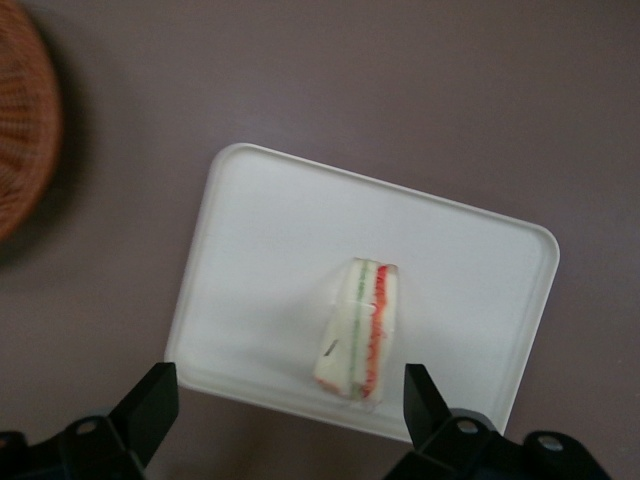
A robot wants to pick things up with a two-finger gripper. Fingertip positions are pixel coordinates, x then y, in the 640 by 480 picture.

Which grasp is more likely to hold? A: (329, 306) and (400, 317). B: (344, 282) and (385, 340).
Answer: A

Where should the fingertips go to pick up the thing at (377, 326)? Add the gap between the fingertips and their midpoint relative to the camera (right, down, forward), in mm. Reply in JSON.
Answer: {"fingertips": [[320, 320], [398, 334]], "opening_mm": 82, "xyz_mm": [38, 85, 400]}

